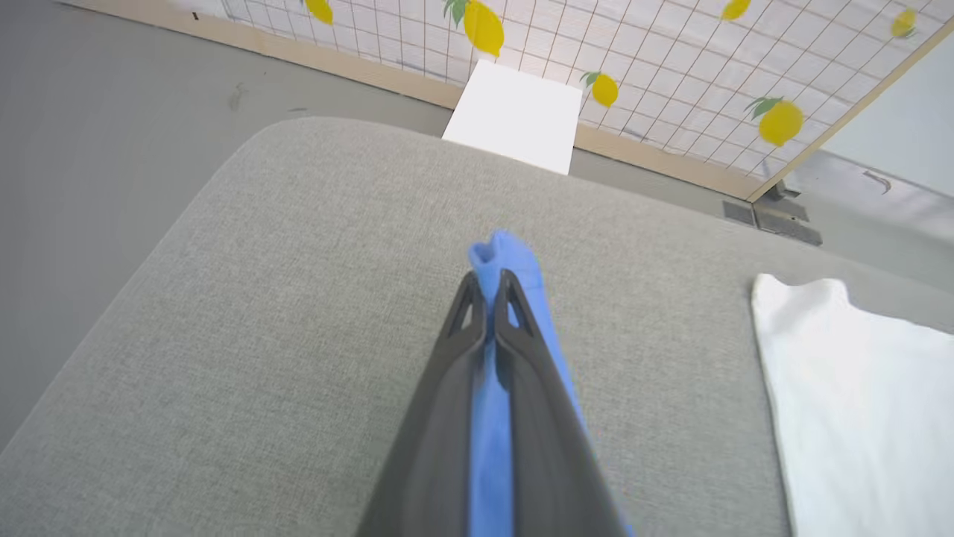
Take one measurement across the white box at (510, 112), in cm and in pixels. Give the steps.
True size ≈ 22.2 cm
Edge pixels: (460, 98), (576, 132)
Size in the image = √((576 − 460)² + (132 − 98)²) = 121 px
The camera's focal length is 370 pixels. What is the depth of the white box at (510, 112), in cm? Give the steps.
Depth = focal length × true size / size in the image = 370 × 22.2 / 121 = 67.9 cm
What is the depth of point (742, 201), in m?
0.859
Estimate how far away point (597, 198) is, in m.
0.309
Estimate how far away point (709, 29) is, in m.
0.588
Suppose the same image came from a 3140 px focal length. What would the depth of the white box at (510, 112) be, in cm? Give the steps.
Depth = focal length × true size / size in the image = 3140 × 22.2 / 121 = 576.1 cm
